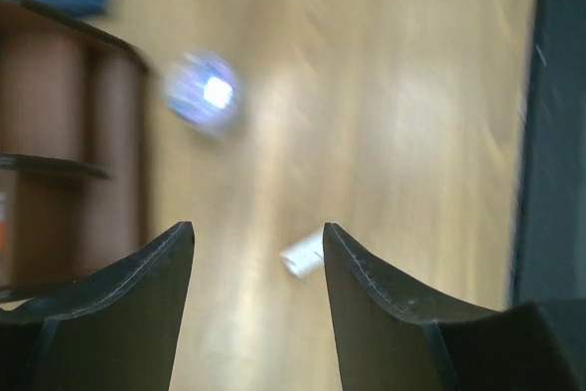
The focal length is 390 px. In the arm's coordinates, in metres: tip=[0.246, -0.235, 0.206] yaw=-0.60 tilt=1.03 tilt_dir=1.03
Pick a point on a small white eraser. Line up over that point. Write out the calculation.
Small white eraser: at (303, 258)
Where the gripper would land: (289, 237)
Gap right in the image ≈ 0.011 m
Gap up in the image ≈ -0.017 m
Image right, in the arm's axes = (cos(yaw), sin(yaw)) = (cos(-0.60), sin(-0.60)) = (0.825, -0.565)
Image up, in the arm's axes = (-sin(yaw), cos(yaw)) = (0.565, 0.825)
Move = gap right × image right + gap up × image up = 0.011 × (0.825, -0.565) + (-0.017) × (0.565, 0.825) = (-0.001, -0.020) m
Target = tip + move = (0.246, -0.235) + (-0.001, -0.020) = (0.245, -0.255) m
Length of the move = √((-0.001)² + (-0.020)²) = 0.02002 m
Lined up before the move (within 0.02 m)? 0.02002 ≥ 0.02, so no
